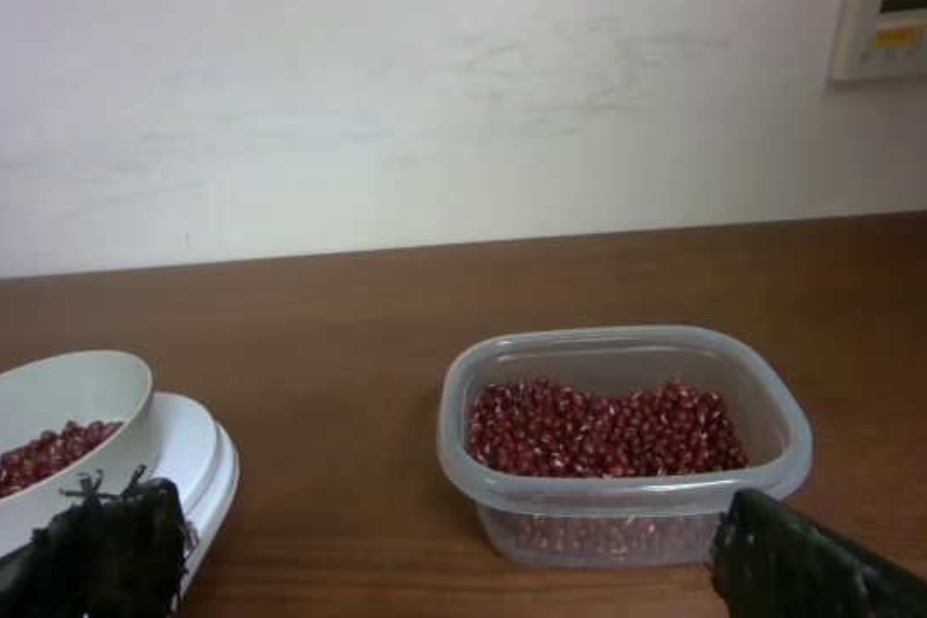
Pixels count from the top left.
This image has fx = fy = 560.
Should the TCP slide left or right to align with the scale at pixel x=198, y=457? left
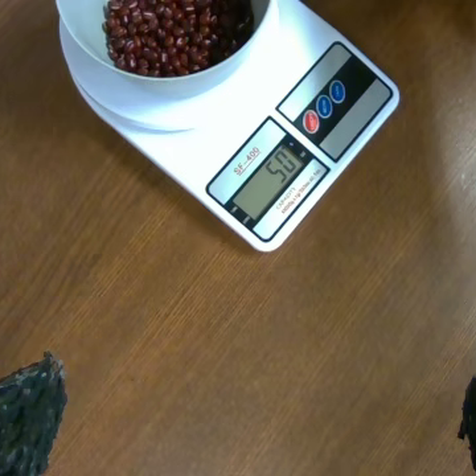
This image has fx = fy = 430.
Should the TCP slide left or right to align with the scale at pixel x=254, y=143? left
